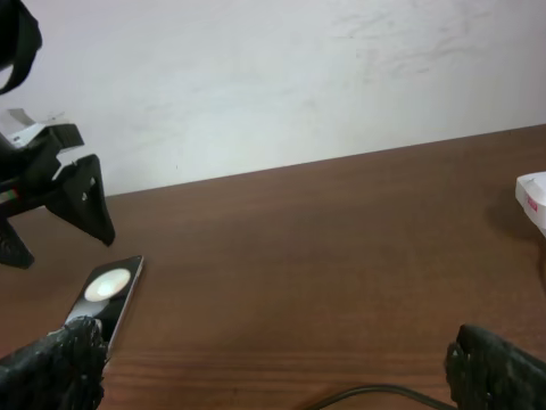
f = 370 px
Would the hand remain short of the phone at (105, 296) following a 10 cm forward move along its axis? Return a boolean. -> True
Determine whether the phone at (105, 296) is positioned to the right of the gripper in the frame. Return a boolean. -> False
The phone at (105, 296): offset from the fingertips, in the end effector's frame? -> 20.3 cm left / 20.1 cm down / 26.7 cm forward
